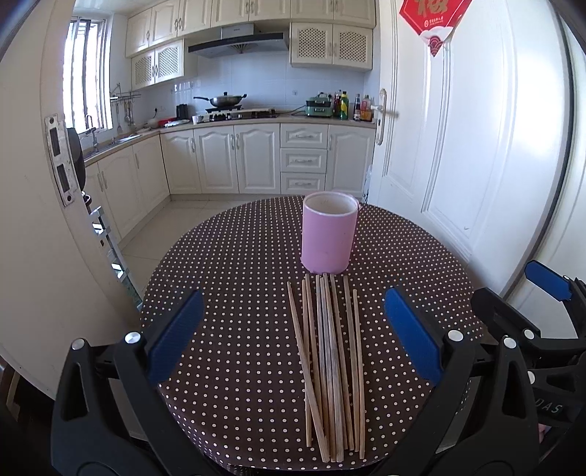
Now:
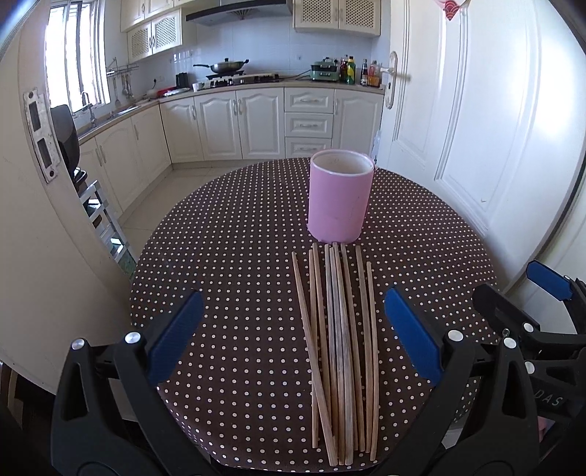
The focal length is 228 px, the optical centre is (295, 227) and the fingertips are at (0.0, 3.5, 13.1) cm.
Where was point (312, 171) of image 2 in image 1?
[305, 212]
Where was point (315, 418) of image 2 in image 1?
[308, 421]
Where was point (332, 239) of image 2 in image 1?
[322, 270]
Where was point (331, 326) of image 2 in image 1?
[321, 343]
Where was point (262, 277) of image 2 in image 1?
[261, 302]
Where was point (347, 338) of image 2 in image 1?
[335, 353]
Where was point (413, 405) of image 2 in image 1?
[398, 409]
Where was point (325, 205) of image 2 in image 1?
[316, 242]
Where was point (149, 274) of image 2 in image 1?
[158, 298]
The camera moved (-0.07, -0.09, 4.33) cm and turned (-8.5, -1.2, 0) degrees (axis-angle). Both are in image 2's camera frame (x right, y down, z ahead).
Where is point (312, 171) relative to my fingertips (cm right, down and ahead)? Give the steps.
In image 1: (305, 212)
Lens distortion: small
Without the rotation = (305, 212) rotated by (8.5, 1.2, 0) degrees = (310, 177)
Disparity in y = 177 - 171 = 6 px, too small to triangulate
Estimated depth ≈ 25.6 cm
Right of the camera = (x - centre x) * depth / focal length = (312 - 295) * 25.6 / 228 = 1.9 cm
Down from the camera = (y - centre y) * depth / focal length = (171 - 227) * 25.6 / 228 = -6.3 cm
From the fingertips = (right, down, depth) - fingertips = (1.9, -6.3, 25.6) - (0.0, 3.5, 13.1) = (1.9, -9.8, 12.5) cm
Between the fingers? no
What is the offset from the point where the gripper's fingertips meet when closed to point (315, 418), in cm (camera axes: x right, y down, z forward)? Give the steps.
In image 1: (308, 421)
Lens distortion: too large to triangulate
Estimated depth ≈ 13.7 cm
Right of the camera ≈ 1.7 cm
Down from the camera ≈ 15.8 cm
From the fingertips = (right, down, depth) - fingertips = (1.7, 15.8, 13.7) - (0.0, 3.5, 13.1) = (1.7, 12.3, 0.6) cm
Between the fingers? no
